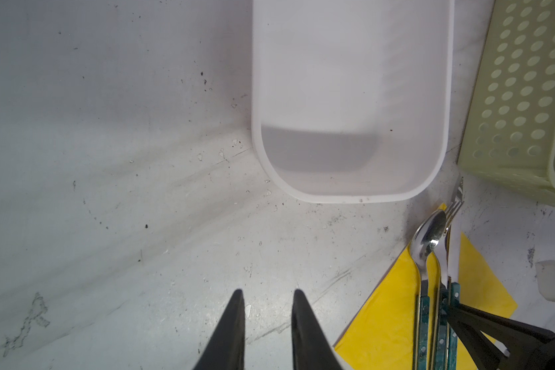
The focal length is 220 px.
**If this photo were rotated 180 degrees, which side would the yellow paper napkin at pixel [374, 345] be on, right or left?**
left

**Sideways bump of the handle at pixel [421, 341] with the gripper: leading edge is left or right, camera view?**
right

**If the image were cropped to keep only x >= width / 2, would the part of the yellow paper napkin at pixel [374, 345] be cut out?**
no

